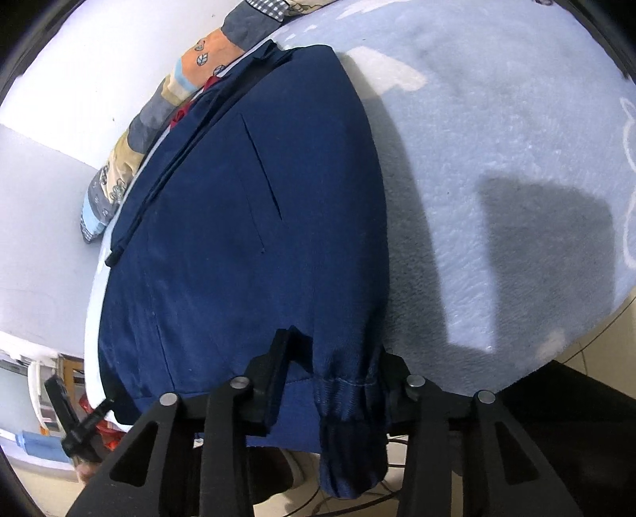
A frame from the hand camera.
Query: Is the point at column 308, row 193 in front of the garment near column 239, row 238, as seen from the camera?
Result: yep
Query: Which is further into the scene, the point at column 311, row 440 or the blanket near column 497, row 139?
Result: the point at column 311, row 440
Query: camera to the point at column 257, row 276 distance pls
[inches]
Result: 5.5 in
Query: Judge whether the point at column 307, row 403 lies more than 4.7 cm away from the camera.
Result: yep
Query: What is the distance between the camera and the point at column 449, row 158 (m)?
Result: 0.096 m
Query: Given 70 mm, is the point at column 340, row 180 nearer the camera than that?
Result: nope
